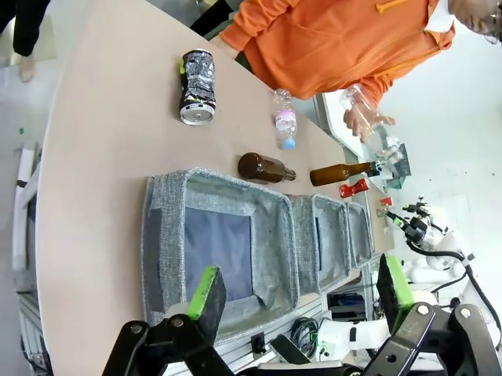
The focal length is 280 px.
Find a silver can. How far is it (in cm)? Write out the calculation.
Location: (197, 87)
Opposite edges: (181, 87), (214, 88)
Apparent size = sqrt((214 - 181)**2 + (88 - 87)**2) = 33 px
Actual size ~ 5.5 cm
Distance = focal length * actual size / apparent size = 280 * 5.5 / 33 = 46.7 cm
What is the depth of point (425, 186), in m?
3.066
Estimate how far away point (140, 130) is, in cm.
38.5
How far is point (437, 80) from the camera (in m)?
2.494
